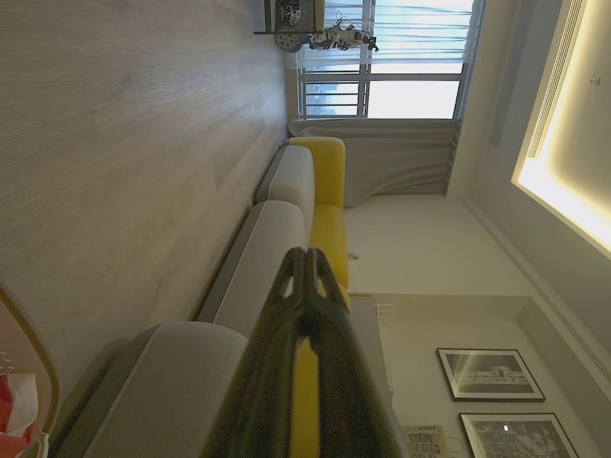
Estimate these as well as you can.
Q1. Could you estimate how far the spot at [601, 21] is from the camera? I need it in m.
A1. 2.30 m

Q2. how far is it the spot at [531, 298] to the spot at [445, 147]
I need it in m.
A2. 2.07 m

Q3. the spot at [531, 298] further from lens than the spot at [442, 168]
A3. nope

